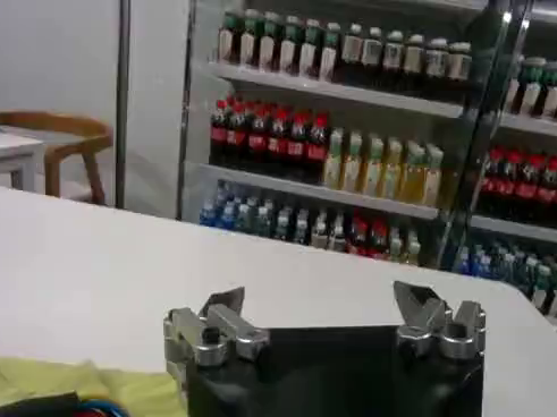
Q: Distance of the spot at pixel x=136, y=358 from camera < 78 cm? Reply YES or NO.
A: YES
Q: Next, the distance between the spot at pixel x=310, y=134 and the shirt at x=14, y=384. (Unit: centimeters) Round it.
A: It comes to 115 cm.
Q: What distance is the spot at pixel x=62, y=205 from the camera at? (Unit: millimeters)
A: Somewhere near 678 mm.
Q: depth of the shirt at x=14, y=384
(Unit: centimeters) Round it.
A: Roughly 31 cm.
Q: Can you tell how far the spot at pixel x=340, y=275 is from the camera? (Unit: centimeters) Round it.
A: It's about 56 cm away.
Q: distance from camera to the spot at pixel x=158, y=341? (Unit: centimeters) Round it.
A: It's about 38 cm away.
